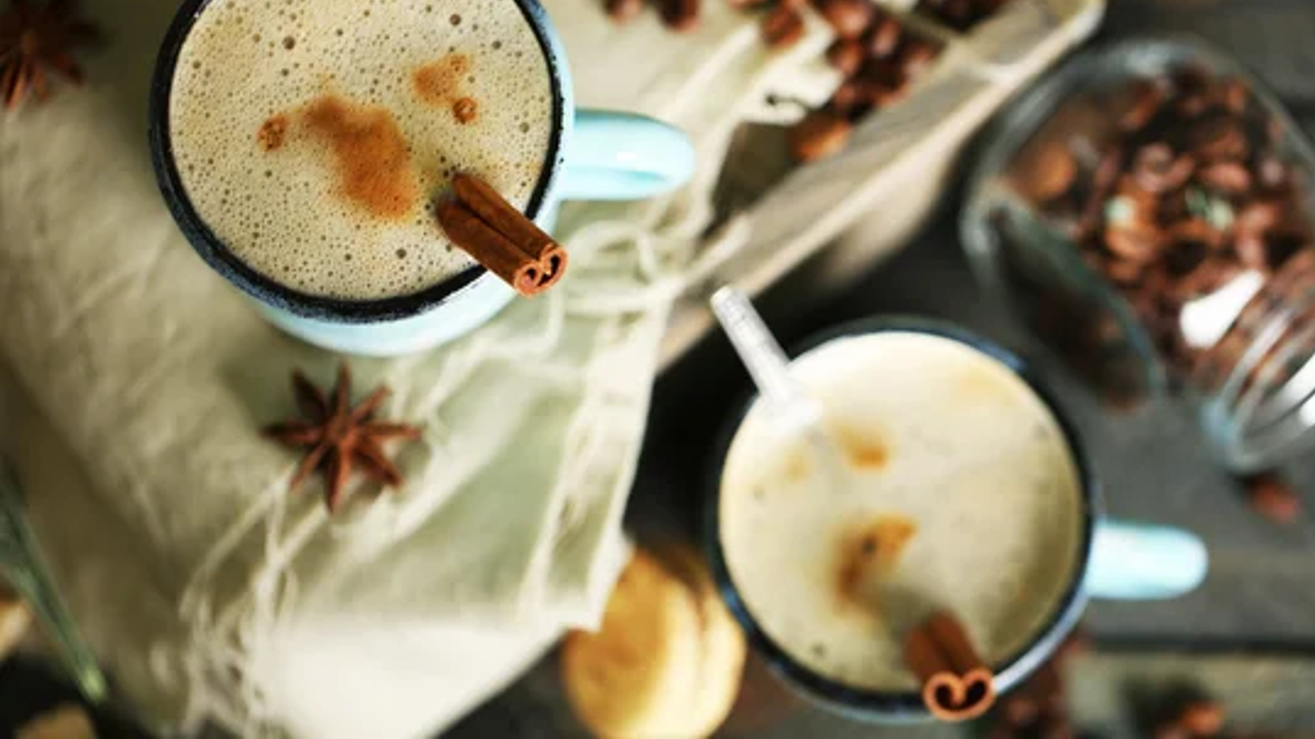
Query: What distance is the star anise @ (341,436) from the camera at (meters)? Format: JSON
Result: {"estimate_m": 0.477}
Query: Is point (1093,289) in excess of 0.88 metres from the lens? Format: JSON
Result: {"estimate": false}
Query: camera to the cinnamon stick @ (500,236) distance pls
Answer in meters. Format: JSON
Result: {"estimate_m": 0.416}
